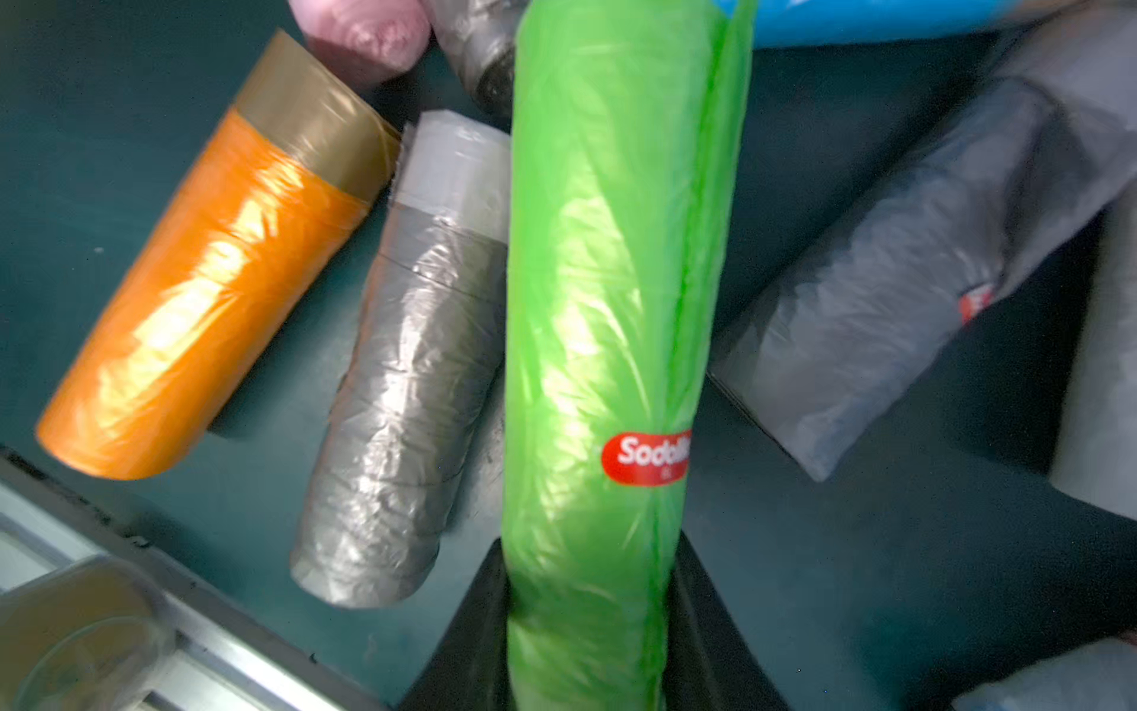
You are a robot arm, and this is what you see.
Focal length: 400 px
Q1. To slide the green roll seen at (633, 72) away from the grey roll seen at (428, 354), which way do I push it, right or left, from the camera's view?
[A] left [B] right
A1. [B]

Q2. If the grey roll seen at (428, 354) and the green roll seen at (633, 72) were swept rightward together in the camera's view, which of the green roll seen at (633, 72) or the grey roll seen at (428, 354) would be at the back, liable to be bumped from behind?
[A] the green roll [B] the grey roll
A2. [B]

